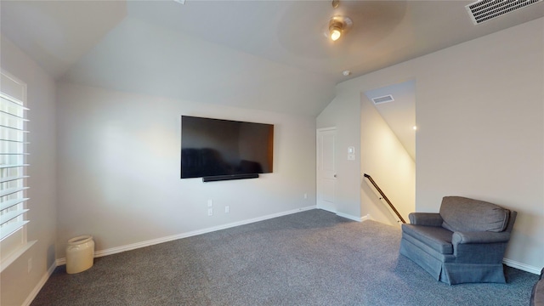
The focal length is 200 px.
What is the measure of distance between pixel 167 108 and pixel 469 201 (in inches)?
180

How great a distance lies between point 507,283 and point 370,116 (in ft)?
10.4

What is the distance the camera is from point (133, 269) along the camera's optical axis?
2500 millimetres

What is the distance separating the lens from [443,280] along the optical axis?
7.34 feet

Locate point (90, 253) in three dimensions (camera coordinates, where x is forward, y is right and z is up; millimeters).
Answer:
(2523, -2283, -1267)

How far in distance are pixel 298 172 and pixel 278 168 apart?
0.63 meters

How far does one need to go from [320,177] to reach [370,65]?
2.76m

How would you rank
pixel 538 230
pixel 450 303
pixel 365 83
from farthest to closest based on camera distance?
1. pixel 365 83
2. pixel 538 230
3. pixel 450 303

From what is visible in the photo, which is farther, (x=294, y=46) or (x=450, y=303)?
(x=294, y=46)

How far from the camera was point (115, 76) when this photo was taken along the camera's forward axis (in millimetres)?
2742

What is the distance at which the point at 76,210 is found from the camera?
270 cm

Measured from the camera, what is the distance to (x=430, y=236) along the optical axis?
7.90ft

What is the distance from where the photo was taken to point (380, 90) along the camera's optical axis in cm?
398

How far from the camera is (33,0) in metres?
1.58

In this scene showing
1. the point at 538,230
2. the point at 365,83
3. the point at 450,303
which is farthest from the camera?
the point at 365,83

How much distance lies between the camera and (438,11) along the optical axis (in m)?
2.21

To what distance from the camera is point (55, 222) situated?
2.56 metres

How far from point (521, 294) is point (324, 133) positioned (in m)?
3.82

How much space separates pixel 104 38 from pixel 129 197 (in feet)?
6.95

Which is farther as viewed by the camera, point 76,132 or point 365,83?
point 365,83

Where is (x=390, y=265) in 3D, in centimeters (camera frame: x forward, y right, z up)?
(258, 152, -145)

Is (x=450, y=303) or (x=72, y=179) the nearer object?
(x=450, y=303)

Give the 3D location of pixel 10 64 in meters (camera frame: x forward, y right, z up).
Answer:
(1.71, -2.23, 0.76)
